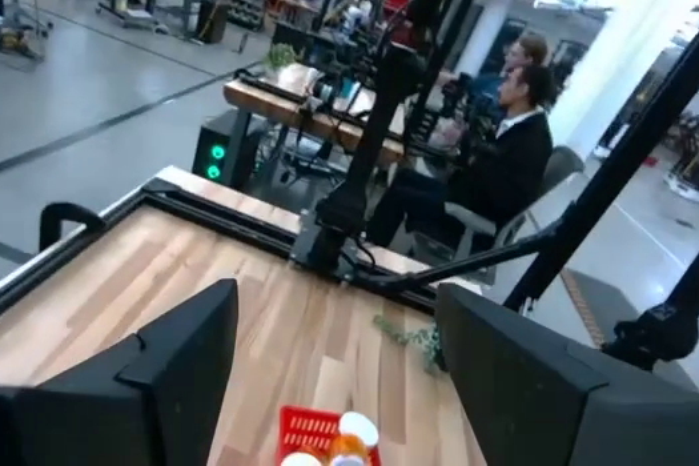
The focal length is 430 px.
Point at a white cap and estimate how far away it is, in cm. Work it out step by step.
Pixel: (356, 425)
Endpoints: (341, 418), (378, 438)
Span in the image = sqrt((378 - 341)^2 + (438 - 418)^2) = 42 px
Actual span ≈ 4.5 cm
Distance = focal length * actual span / span in the image = 430 * 4.5 / 42 = 46.1 cm
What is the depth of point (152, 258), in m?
0.71
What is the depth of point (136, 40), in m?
5.00
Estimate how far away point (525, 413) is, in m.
0.07
